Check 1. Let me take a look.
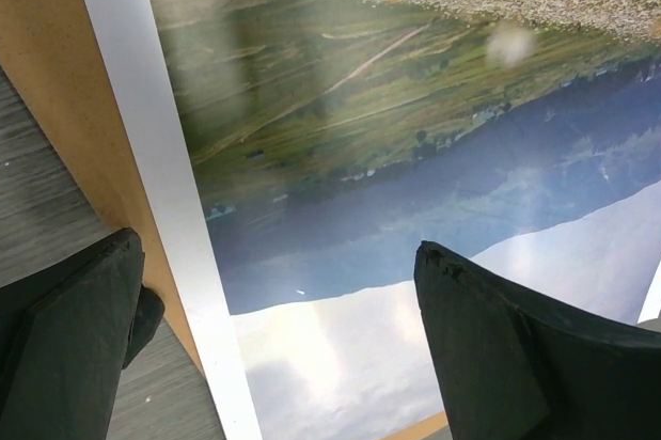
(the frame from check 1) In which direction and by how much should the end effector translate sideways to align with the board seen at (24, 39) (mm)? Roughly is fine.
left by 67 millimetres
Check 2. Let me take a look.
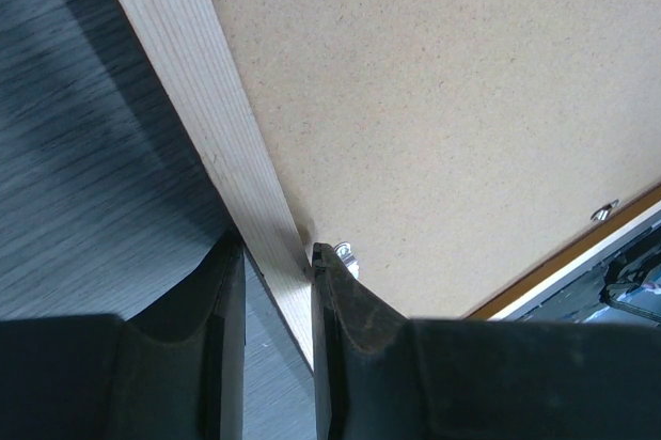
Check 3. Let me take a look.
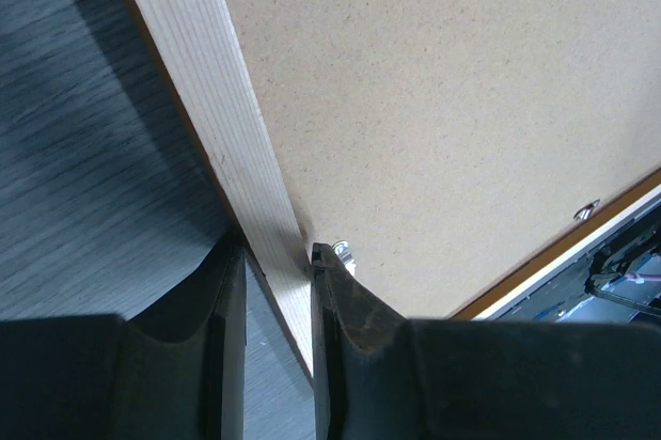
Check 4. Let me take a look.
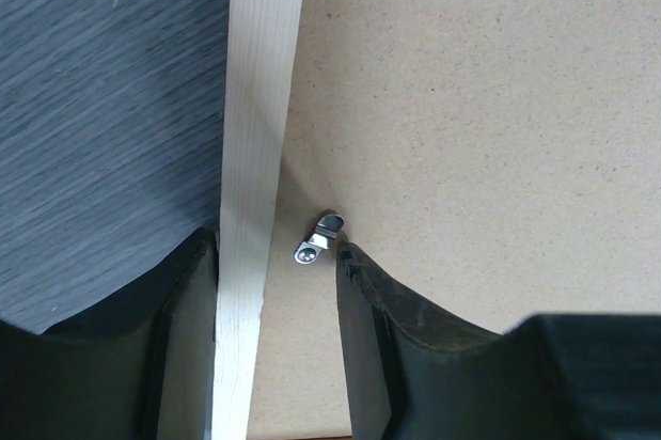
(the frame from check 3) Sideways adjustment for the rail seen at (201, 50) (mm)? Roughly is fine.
left by 15 millimetres
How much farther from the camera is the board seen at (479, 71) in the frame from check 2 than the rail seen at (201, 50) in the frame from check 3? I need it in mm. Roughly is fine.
52 millimetres
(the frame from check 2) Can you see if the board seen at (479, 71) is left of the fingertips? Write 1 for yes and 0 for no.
0
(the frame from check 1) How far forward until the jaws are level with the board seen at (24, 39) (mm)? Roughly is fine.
26 millimetres
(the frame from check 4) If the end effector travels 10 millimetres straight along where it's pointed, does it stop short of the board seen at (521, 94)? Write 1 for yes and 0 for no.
1
